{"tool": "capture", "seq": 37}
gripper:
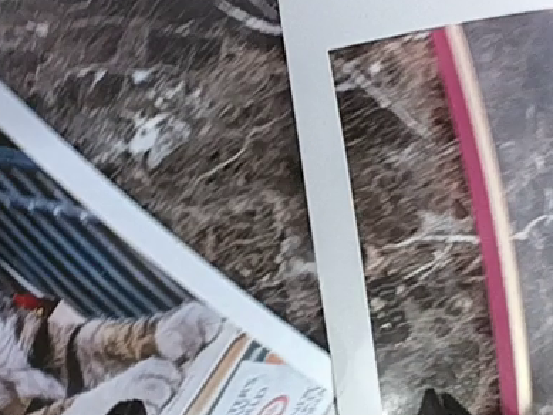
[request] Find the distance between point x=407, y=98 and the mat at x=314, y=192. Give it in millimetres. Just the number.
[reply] 102
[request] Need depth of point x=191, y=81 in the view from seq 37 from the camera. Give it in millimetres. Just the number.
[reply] 260
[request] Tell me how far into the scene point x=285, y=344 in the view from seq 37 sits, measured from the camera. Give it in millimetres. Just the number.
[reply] 258
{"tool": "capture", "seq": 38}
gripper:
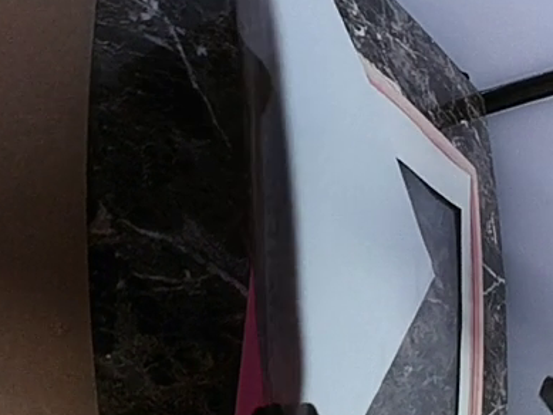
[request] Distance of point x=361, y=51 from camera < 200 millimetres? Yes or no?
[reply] No
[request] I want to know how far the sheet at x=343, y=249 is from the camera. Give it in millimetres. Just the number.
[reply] 331
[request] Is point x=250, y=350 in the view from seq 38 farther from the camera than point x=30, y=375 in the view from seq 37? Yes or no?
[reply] Yes
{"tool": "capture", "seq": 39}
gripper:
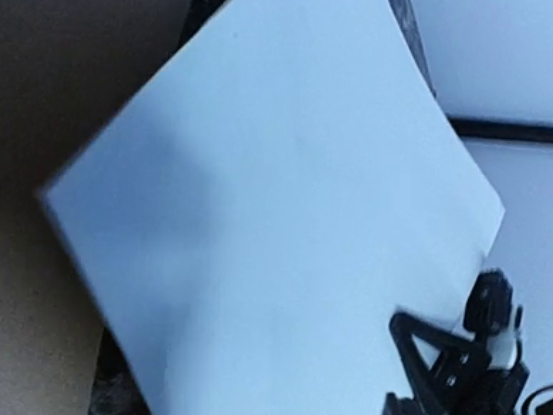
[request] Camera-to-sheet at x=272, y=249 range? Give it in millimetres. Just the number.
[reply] 241
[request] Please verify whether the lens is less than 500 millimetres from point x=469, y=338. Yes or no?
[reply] Yes
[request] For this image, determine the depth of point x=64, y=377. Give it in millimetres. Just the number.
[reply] 172
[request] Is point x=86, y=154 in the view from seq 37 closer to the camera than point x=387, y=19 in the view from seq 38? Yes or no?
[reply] Yes
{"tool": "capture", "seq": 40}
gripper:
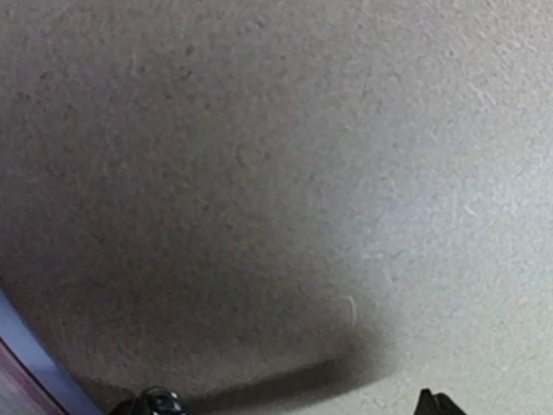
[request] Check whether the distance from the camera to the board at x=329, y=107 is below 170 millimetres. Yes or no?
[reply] Yes
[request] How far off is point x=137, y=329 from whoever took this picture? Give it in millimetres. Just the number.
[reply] 90
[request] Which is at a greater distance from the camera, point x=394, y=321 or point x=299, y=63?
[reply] point x=394, y=321
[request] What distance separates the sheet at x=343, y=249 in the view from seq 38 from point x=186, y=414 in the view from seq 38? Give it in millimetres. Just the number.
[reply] 156
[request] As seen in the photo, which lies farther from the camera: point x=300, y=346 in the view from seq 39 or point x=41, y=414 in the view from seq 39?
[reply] point x=300, y=346 in the view from seq 39
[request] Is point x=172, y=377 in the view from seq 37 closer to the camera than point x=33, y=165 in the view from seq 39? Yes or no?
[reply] No
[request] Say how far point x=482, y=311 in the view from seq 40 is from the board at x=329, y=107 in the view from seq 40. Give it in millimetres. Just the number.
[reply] 67
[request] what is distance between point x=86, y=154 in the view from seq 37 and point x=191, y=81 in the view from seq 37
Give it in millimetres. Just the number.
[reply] 71
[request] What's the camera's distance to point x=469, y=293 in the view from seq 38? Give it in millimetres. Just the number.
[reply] 506
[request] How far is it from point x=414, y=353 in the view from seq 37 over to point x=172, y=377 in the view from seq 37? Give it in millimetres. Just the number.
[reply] 159
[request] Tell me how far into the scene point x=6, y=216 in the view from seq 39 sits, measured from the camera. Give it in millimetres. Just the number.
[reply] 144
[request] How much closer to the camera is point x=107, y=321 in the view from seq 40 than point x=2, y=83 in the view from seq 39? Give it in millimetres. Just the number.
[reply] 46
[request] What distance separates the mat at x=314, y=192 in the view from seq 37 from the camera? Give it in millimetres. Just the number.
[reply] 285
